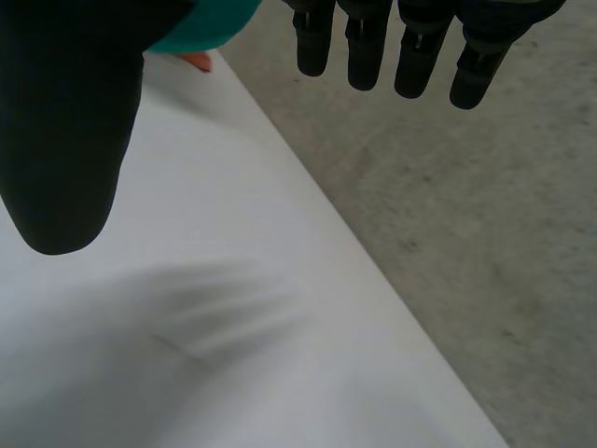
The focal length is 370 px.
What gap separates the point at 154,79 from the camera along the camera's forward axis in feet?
1.555

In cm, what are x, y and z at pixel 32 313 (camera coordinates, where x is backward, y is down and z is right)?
(-18.0, 4.6, -13.0)

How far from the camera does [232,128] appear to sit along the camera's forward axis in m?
0.582

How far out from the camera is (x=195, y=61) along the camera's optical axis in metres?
0.628

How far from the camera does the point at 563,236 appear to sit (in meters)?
0.552

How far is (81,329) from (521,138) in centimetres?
64.4

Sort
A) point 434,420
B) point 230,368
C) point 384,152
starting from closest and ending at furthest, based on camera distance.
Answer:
1. point 230,368
2. point 434,420
3. point 384,152

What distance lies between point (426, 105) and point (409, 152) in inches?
3.48

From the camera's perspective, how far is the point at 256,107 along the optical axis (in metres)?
0.798

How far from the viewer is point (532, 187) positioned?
574mm

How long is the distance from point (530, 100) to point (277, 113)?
0.474 m

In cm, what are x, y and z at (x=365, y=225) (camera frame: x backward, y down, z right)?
(-70.3, 0.8, 13.3)

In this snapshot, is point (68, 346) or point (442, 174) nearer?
point (68, 346)

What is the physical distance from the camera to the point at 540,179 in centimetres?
56.9

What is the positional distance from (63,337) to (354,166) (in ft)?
1.988

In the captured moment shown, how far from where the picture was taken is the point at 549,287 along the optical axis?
0.558 m

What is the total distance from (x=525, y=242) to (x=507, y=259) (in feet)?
0.121

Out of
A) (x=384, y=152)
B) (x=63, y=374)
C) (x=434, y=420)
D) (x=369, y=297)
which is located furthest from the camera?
(x=384, y=152)

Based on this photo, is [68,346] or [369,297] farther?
[369,297]

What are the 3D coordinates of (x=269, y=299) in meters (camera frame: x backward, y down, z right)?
(-0.342, 0.072, -0.024)

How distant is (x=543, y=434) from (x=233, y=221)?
57.5cm

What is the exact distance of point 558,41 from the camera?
56.5 cm

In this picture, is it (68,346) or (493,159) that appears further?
(493,159)
